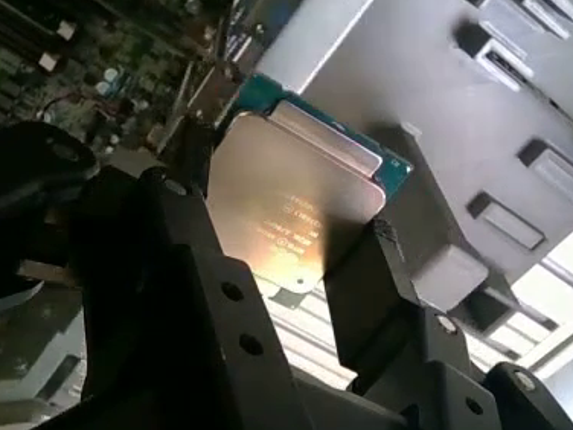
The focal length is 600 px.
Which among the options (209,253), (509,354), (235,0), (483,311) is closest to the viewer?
(209,253)

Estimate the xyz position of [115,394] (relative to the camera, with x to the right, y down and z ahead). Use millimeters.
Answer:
(-22, 23, 75)

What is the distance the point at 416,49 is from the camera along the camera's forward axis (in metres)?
0.355

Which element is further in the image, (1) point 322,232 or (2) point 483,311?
(2) point 483,311

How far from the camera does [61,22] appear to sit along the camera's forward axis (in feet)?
0.996

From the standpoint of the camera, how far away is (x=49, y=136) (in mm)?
106

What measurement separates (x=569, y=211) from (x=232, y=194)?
1.124 feet

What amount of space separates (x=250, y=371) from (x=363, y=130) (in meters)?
0.320

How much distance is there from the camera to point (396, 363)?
0.377 ft

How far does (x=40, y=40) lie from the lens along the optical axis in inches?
12.50

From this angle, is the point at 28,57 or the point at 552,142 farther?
the point at 552,142

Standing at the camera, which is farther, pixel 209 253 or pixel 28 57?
pixel 28 57

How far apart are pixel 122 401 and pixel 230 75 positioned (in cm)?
17.1

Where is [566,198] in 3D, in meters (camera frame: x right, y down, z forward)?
(0.187, -0.011, 0.409)

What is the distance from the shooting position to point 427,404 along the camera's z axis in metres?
0.093

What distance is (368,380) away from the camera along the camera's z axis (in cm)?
12.4

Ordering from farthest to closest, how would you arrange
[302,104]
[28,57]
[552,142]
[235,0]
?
[552,142]
[28,57]
[235,0]
[302,104]

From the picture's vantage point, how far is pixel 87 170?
4.08 inches

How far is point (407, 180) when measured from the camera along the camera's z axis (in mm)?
330

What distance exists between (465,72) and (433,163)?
6.2cm

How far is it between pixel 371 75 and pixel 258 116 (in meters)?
0.245

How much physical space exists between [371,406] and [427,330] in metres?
0.028

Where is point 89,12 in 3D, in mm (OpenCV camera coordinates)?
(-105, -108, 317)
